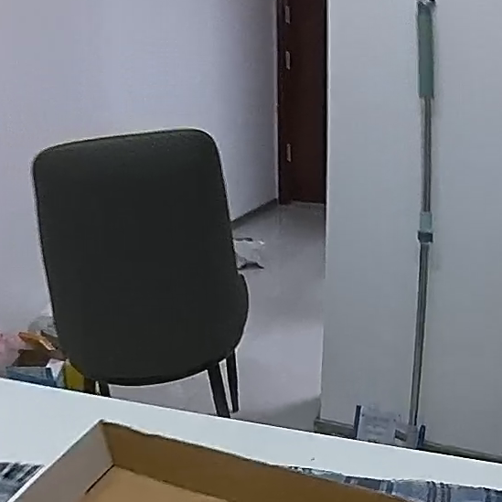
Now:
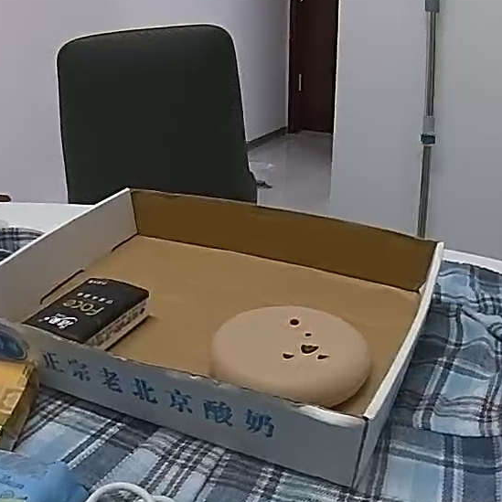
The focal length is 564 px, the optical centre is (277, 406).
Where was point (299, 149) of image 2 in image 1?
[291, 222]
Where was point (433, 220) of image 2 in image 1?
[432, 326]
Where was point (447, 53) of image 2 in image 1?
[443, 142]
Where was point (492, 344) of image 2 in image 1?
out of view
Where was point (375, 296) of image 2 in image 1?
out of view
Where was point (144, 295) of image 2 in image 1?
out of view
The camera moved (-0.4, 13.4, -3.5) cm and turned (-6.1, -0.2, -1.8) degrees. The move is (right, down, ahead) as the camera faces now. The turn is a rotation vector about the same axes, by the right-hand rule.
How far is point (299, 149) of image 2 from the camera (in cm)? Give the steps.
In image 1: (291, 222)
Lens distortion: too large to triangulate
Depth by eye: about 360.5 cm
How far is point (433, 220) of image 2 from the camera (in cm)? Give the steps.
In image 1: (432, 326)
Lens distortion: too large to triangulate
Depth by eye: about 135.1 cm
